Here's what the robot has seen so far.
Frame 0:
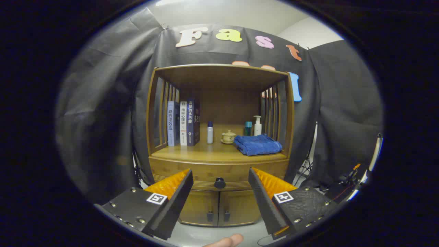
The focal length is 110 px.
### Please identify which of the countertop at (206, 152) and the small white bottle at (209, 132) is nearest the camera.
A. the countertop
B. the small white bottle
A. the countertop

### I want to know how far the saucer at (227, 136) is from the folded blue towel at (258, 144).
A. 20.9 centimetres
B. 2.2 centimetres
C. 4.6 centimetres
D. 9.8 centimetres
A. 20.9 centimetres

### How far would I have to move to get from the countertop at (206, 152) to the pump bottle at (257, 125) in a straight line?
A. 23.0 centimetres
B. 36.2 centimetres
B. 36.2 centimetres

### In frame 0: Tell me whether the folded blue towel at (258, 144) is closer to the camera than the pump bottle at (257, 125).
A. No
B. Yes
B. Yes

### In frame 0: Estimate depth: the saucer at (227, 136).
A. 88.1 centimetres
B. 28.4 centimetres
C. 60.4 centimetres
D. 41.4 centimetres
C. 60.4 centimetres

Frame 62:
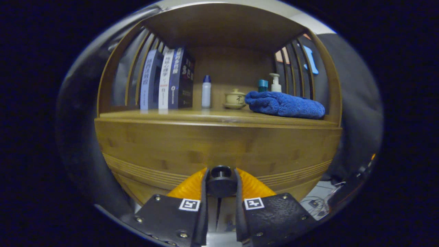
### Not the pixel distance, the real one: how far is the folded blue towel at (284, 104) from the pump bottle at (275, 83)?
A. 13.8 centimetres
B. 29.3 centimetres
B. 29.3 centimetres

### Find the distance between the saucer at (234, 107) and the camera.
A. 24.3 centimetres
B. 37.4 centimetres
B. 37.4 centimetres

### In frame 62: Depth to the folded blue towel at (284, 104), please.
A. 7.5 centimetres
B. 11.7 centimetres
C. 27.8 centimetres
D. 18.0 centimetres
D. 18.0 centimetres

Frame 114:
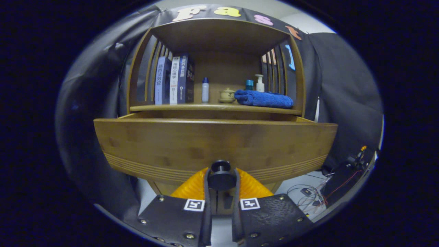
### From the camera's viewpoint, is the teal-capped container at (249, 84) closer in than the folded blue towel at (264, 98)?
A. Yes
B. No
B. No

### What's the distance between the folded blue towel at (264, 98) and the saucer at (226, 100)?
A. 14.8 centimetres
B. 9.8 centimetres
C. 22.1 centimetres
C. 22.1 centimetres

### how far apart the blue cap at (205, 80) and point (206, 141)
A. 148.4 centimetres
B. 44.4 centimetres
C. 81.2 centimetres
B. 44.4 centimetres

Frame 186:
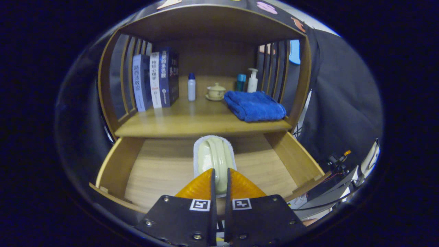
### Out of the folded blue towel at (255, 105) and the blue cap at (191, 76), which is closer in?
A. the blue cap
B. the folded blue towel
B. the folded blue towel

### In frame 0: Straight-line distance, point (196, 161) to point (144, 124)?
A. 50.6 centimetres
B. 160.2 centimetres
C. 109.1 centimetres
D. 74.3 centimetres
A. 50.6 centimetres

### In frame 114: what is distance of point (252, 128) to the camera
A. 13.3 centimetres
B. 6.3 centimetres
A. 13.3 centimetres

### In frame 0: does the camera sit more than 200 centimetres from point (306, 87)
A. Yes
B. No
B. No

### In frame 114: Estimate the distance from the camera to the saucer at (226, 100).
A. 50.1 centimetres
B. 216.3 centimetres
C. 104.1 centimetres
A. 50.1 centimetres

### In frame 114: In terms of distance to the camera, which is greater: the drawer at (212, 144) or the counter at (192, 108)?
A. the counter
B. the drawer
A. the counter

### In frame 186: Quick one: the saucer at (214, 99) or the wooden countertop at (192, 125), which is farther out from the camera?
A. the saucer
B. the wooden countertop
A. the saucer

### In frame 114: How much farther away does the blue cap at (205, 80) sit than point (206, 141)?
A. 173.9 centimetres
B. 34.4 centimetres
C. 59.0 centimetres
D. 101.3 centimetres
B. 34.4 centimetres

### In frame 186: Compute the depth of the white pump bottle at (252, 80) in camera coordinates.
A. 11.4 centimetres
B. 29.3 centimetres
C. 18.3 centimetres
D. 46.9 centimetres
D. 46.9 centimetres

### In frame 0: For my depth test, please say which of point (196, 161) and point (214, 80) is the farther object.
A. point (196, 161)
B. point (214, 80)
B. point (214, 80)

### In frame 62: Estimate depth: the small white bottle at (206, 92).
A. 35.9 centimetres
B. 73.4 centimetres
A. 35.9 centimetres

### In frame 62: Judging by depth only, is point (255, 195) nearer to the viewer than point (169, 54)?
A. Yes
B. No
A. Yes

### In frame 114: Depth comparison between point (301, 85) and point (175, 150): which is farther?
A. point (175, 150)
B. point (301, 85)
B. point (301, 85)

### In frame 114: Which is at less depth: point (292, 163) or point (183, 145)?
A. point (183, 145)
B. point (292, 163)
A. point (183, 145)

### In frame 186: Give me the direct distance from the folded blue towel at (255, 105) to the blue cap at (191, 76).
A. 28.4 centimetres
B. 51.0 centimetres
A. 28.4 centimetres

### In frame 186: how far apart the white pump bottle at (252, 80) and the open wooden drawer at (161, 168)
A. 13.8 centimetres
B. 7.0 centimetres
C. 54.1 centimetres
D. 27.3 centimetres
C. 54.1 centimetres

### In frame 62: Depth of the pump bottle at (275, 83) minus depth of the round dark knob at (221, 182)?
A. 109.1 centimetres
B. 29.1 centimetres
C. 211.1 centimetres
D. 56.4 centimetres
B. 29.1 centimetres

